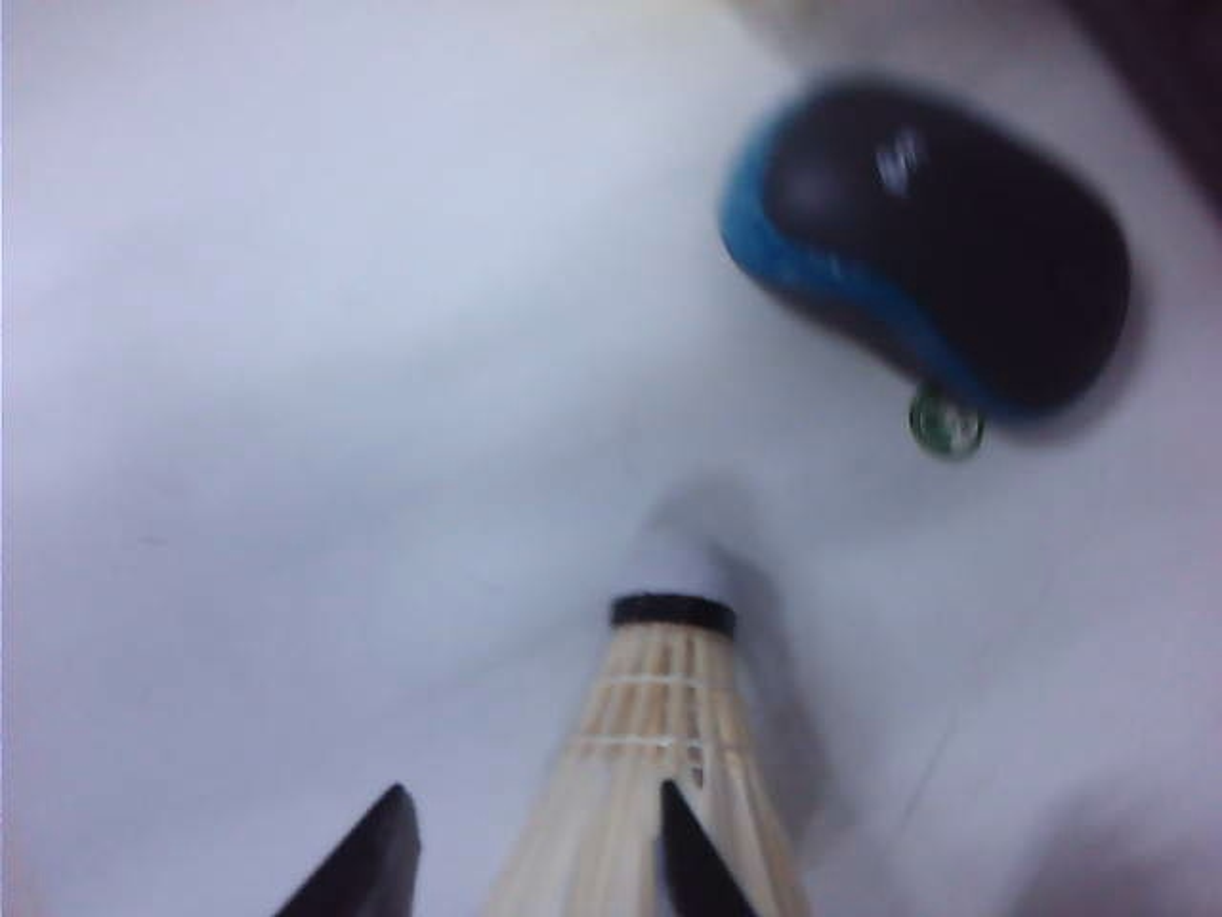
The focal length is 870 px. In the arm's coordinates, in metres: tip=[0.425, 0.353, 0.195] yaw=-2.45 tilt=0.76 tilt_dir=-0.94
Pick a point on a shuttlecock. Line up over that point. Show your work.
Shuttlecock: pixel (663, 717)
Where the gripper would land: (557, 713)
Error right in the picture ≈ 0.020 m
Error up in the picture ≈ 0.003 m
Picture right, in the arm's axes = (cos(yaw), sin(yaw)) = (cos(-2.45), sin(-2.45)) = (-0.770, -0.638)
Picture up, in the arm's axes = (-sin(yaw), cos(yaw)) = (0.638, -0.770)
Move = error right · picture right + error up · picture up = 0.020 · (-0.770, -0.638) + 0.003 · (0.638, -0.770) = (-0.013, -0.015) m
New position = tip + move = (0.425, 0.353) + (-0.013, -0.015) = (0.412, 0.338) m
Length of the move = √((-0.013)² + (-0.015)²) = 0.01985 m
Lined up already (within 0.02 m)? 0.01985 < 0.02, so yes
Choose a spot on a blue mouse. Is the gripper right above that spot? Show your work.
Blue mouse: pixel (881, 205)
Where the gripper would land: (557, 713)
Error right in the picture ≈ 0.063 m
Error up in the picture ≈ 0.105 m
Picture right, in the arm's axes = (cos(yaw), sin(yaw)) = (cos(-2.45), sin(-2.45)) = (-0.770, -0.638)
Picture up, in the arm's axes = (-sin(yaw), cos(yaw)) = (0.638, -0.770)
Move = error right · picture right + error up · picture up = 0.063 · (-0.770, -0.638) + 0.105 · (0.638, -0.770) = (0.018, -0.121) m
New position = tip + move = (0.425, 0.353) + (0.018, -0.121) = (0.443, 0.232) m
Length of the move = √(0.018² + (-0.121)²) = 0.122 m
Lined up (within 0.02 m)? 0.122 ≥ 0.02, so no
